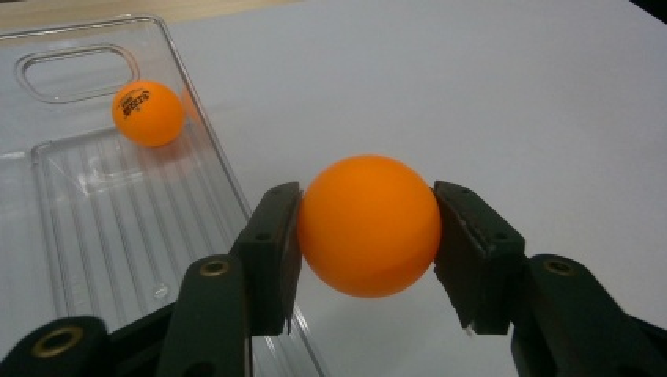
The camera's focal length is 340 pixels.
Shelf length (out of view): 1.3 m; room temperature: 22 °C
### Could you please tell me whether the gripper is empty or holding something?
The gripper is holding an orange ball.

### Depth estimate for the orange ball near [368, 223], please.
7.2 centimeters

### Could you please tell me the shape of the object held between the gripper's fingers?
Round, like a sphere.

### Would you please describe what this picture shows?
A black gripper holds an orange ball above a pale surface, beside a clear plastic tray with another orange ball at its far end.

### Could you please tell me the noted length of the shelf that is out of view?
The shelf's noted length is 1.3 m.

